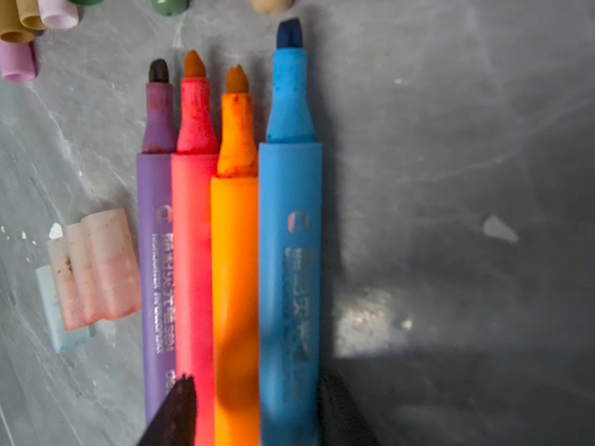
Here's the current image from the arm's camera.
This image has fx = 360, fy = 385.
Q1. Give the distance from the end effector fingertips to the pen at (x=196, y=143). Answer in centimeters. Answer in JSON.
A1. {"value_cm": 6.3}

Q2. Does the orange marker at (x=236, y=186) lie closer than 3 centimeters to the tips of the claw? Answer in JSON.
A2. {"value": false}

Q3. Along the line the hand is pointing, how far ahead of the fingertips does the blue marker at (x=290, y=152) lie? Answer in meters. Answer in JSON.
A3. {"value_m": 0.014}

